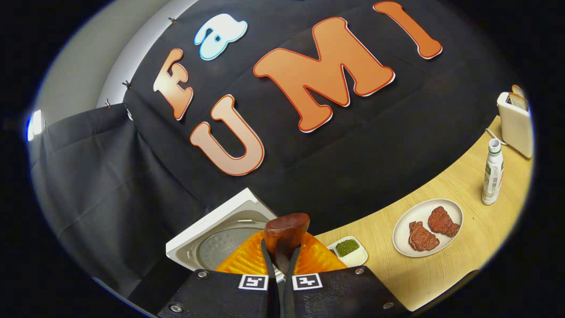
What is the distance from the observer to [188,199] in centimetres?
75.4

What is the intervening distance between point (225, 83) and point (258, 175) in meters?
0.406

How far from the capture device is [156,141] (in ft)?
2.317

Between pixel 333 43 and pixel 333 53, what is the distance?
4.1cm

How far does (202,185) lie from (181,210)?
184 millimetres

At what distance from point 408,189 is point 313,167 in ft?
1.317

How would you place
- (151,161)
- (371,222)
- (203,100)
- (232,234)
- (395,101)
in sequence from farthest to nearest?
(151,161), (203,100), (371,222), (395,101), (232,234)

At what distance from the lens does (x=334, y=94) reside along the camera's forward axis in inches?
17.74

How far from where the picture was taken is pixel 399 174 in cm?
50.0

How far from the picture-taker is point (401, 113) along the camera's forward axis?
1.371 feet

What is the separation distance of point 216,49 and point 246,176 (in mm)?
580

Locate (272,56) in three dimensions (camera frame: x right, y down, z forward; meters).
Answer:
(-0.028, -0.361, 0.436)

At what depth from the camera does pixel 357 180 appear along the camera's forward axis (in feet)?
1.808

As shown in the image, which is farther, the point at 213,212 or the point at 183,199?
the point at 183,199

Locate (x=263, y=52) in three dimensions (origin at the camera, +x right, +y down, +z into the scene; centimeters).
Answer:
(-6.0, -38.4, 44.1)

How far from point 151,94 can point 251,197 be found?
85.1 cm

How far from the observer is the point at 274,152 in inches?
23.00

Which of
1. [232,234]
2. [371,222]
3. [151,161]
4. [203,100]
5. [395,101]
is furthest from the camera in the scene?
[151,161]

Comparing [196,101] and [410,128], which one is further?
[196,101]

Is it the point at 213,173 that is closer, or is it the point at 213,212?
the point at 213,212

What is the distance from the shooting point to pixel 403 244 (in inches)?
11.72

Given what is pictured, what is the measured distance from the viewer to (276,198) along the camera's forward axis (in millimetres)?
673

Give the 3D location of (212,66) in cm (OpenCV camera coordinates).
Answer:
(-25.5, -38.3, 49.6)
